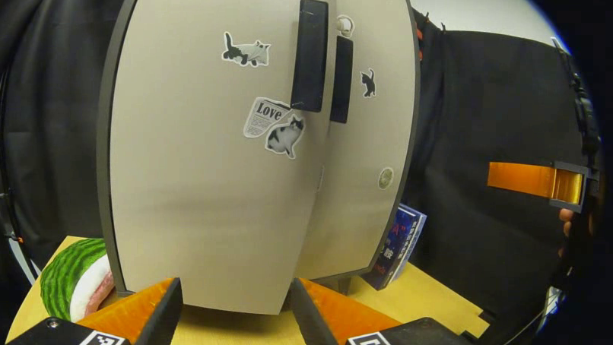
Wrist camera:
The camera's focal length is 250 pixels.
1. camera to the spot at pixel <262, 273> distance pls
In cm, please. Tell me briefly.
The spot at pixel <262, 273> sits about 25.7 cm away.
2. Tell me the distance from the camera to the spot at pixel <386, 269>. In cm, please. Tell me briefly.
52.8 cm from the camera.
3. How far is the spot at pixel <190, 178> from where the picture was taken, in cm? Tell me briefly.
Depth: 21.8 cm.
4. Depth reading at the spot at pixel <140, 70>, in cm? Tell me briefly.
That's 18.0 cm.
